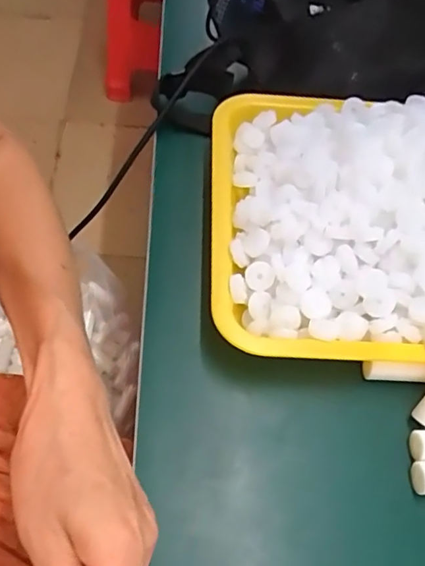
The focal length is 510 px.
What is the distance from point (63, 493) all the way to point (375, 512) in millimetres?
207

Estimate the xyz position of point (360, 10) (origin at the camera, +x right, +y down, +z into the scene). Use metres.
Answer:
(0.123, -0.220, 0.481)

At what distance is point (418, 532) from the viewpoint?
0.986 ft

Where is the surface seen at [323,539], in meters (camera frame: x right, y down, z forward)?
(0.071, 0.163, 0.298)

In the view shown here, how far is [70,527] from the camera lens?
0.672 ft

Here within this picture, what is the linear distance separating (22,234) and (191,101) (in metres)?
0.268

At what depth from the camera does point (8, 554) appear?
0.352m

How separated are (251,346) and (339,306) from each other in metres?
0.077

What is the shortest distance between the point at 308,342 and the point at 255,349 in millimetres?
36

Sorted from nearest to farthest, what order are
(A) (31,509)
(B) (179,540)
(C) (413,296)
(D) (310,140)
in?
(A) (31,509)
(B) (179,540)
(C) (413,296)
(D) (310,140)

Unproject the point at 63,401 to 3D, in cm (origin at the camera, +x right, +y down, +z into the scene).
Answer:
(-7.1, 5.7, 23.5)

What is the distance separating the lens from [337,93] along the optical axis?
49.2cm

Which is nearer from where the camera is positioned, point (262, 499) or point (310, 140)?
point (262, 499)

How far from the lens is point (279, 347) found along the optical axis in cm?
33.7

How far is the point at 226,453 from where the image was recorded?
1.045ft

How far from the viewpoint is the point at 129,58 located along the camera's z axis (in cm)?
156.5

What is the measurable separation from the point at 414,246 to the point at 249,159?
160 mm

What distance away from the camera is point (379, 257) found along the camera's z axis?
0.368m

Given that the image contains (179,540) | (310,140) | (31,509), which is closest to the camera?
(31,509)

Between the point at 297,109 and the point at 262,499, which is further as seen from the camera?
the point at 297,109

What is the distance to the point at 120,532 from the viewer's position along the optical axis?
207 mm

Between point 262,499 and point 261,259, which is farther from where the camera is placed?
point 261,259

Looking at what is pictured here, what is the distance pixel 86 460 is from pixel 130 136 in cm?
144.8
